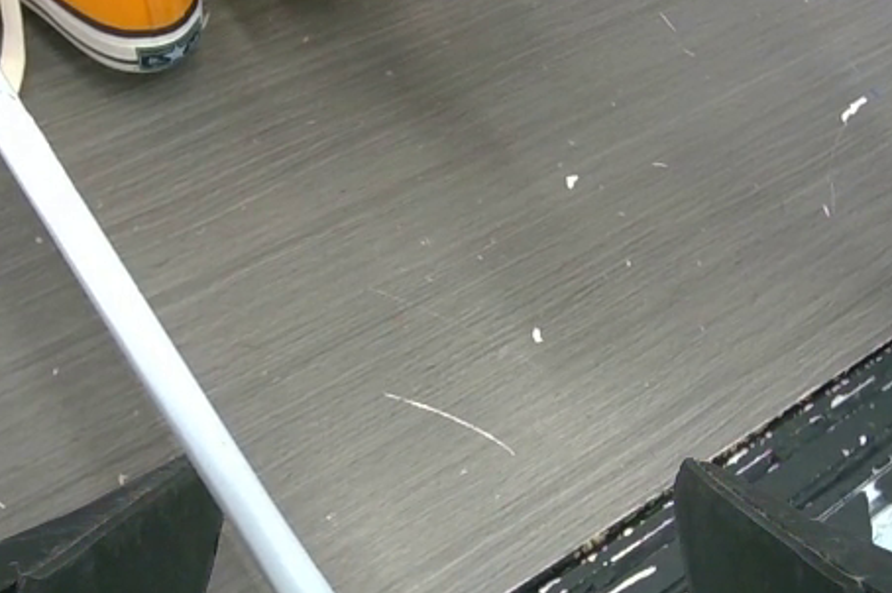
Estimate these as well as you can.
Q1. Sideways distance, fingertips to the white sole? I need it in centimeters. No need to be exact. Use a full sentence.
A1. Seen from the wrist camera, the white sole is offset from the fingertips by 15 centimeters left.

Q2. Distance the end effector must still advance to come level with the white sole? I need it in centimeters. No need to be exact. Use a full sentence.
A2. Along where the gripper points, the separation between its tips and the white sole is 30 centimeters.

